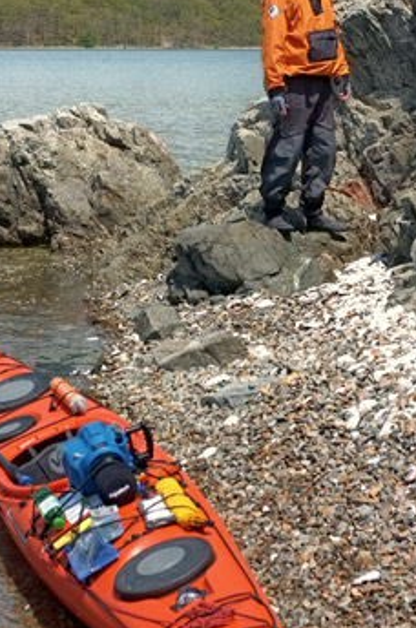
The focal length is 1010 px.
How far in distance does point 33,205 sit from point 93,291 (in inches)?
184

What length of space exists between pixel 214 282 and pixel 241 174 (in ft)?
11.6

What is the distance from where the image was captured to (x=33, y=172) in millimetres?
20310

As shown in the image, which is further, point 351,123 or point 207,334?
point 351,123

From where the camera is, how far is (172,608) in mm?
5915

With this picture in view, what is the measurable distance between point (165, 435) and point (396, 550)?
11.2 ft

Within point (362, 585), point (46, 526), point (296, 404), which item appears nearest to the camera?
point (362, 585)

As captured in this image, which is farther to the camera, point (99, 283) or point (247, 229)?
point (99, 283)

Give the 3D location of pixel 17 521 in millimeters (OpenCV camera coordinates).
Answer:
(-1408, 1538, 7718)

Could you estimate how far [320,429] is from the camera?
26.7 ft

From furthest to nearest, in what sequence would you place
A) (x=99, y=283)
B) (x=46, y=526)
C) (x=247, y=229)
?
(x=99, y=283)
(x=247, y=229)
(x=46, y=526)

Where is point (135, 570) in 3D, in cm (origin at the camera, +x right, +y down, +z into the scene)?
(-44, 158, 634)

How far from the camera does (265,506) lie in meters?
7.54

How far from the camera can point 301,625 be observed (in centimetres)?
609

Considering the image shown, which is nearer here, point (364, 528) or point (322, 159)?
point (364, 528)

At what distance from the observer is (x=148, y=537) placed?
6.73 m

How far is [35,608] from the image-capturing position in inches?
281

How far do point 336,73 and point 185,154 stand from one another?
56.4ft

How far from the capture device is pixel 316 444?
7.97 metres

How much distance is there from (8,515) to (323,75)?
6999mm

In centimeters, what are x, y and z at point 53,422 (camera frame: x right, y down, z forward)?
(-135, 95, 908)

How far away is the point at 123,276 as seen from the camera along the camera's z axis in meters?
16.2

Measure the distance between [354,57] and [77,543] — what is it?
32.0 ft
